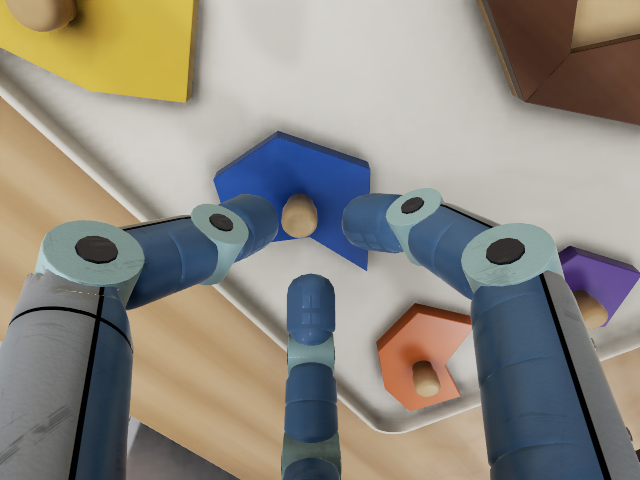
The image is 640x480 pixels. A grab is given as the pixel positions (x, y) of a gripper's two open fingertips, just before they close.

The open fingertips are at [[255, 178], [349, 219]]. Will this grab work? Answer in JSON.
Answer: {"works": true}

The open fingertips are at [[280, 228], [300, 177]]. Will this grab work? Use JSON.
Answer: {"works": true}

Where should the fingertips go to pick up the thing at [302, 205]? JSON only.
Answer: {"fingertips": [[257, 203], [340, 211]]}

